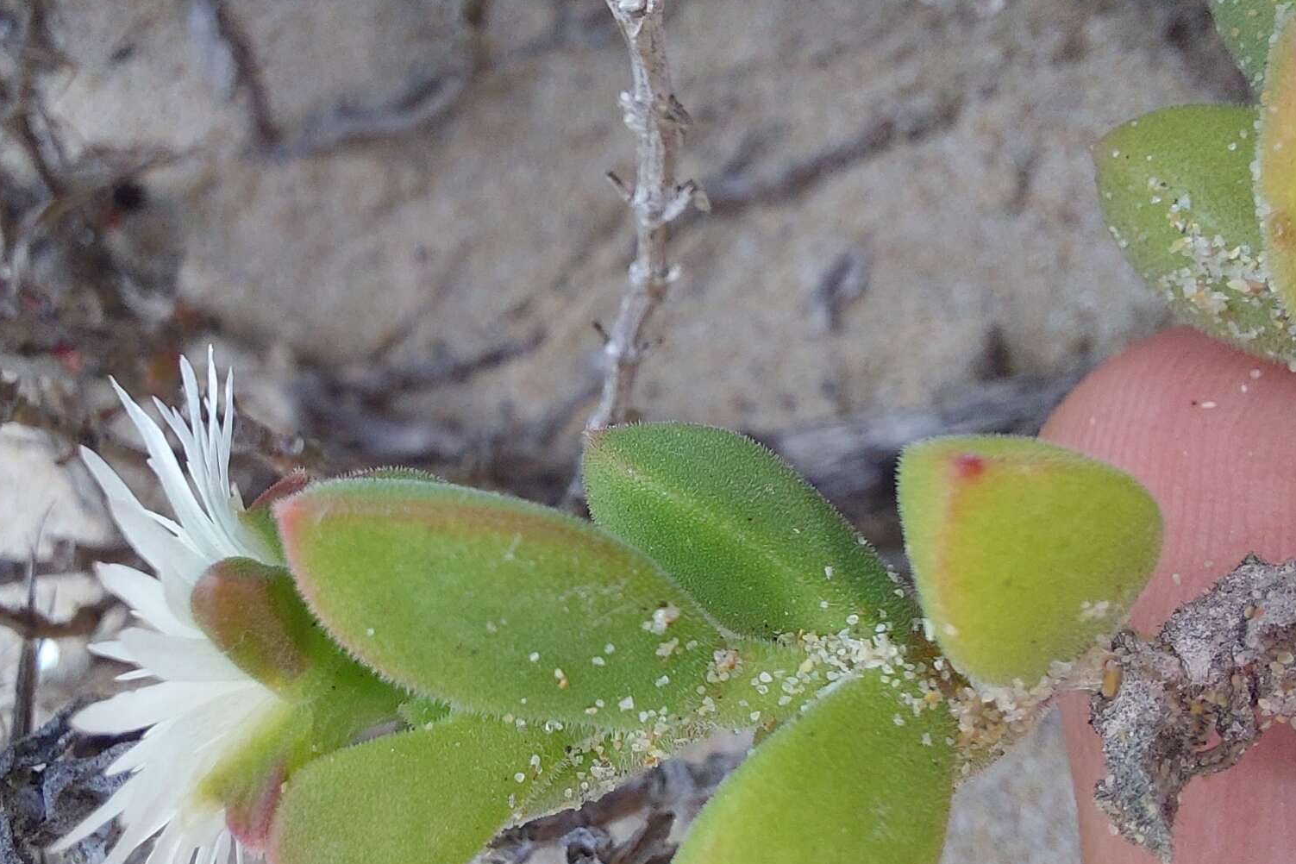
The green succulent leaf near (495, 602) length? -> Approximately 0.7 inches
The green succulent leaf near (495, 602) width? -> Approximately 0.3 inches
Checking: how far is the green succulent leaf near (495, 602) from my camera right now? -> Approximately 3.2 inches
